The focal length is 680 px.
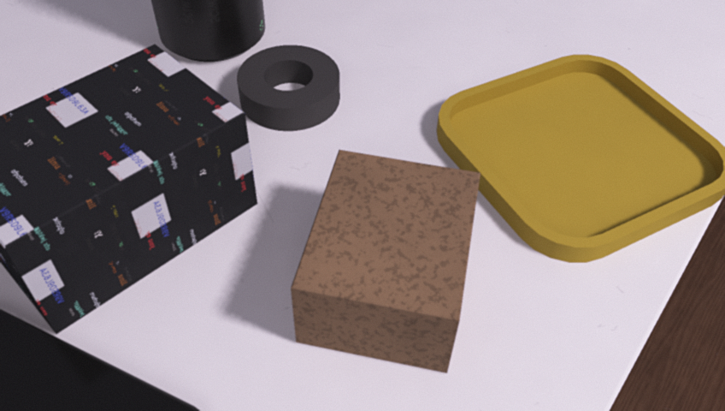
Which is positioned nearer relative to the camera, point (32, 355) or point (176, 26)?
point (32, 355)

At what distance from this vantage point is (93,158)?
1.029ft

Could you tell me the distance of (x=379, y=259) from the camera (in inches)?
12.01

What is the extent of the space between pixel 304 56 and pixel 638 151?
0.731 feet

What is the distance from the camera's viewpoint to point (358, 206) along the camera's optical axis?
326 mm

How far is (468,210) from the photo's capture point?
326 mm

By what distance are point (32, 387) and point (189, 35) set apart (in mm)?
250

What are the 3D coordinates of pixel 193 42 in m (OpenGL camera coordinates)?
(-0.114, 0.110, -0.459)

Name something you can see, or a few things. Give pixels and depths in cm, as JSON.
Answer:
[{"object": "box", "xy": [386, 260], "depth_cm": 30.5}, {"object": "tray", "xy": [581, 156], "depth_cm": 41.7}]

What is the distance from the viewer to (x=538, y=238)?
0.364 meters

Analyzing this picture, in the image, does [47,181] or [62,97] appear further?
[62,97]

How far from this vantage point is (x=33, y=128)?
32.6 cm

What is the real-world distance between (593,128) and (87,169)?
0.303 meters

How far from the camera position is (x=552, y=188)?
0.398 meters

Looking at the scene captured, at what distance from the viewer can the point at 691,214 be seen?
15.30 inches

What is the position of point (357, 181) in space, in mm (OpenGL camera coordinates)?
(-2, 12, -337)

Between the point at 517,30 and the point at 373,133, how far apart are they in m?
0.162
